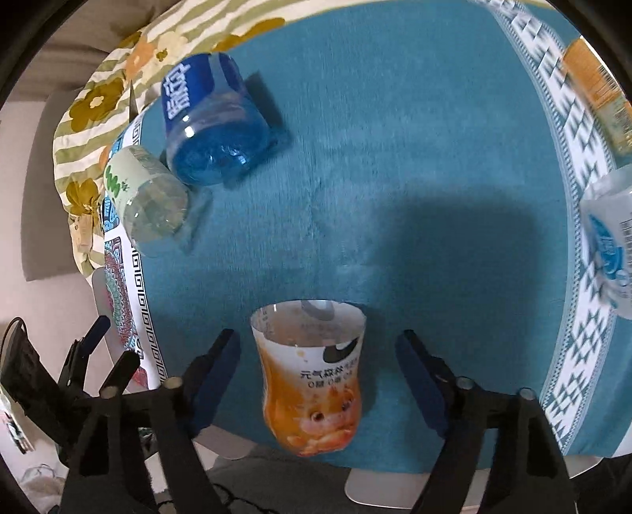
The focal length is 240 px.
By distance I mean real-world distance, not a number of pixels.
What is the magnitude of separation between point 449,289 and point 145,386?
0.420 m

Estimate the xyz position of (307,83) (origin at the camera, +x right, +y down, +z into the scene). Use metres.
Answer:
(-0.006, -0.124, 0.128)

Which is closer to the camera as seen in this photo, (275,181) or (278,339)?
(278,339)

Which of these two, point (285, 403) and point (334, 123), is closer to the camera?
point (285, 403)

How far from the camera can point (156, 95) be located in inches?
17.55

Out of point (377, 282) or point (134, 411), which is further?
point (377, 282)

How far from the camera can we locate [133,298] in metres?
0.251

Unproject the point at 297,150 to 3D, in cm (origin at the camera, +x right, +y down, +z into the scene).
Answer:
(-1.2, -7.4, 13.8)

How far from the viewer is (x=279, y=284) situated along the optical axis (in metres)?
0.158

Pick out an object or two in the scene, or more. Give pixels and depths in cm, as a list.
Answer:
- orange cup [312,380]: 9.6 cm

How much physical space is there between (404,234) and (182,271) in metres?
0.186

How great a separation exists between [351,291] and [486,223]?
8.7cm

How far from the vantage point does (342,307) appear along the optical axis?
0.435 ft

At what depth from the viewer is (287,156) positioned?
0.464 ft

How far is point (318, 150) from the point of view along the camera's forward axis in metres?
0.134

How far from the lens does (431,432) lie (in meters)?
0.130

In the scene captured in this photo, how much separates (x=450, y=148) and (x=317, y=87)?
0.303 feet

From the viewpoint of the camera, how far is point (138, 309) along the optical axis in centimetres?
24.9
